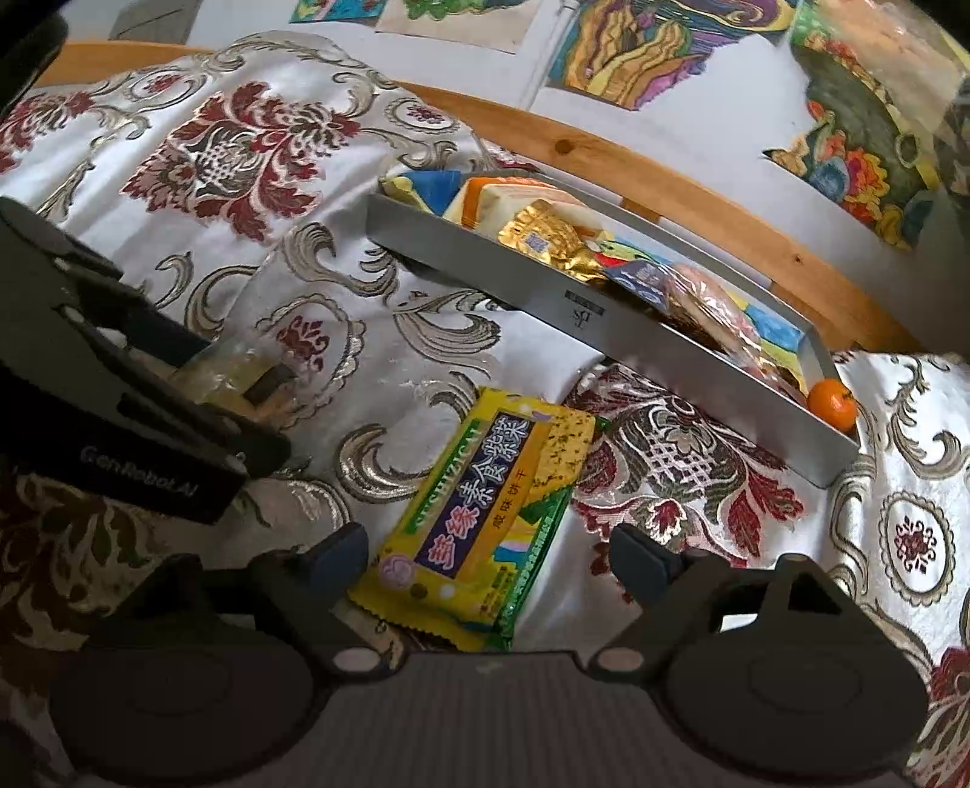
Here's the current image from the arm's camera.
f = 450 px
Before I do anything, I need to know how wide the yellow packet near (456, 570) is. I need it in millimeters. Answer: 49 millimeters
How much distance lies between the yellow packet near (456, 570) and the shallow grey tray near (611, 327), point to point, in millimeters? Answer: 155 millimeters
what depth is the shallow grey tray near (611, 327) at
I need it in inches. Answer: 9.1 inches
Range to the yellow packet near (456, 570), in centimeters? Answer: 13.8 centimeters
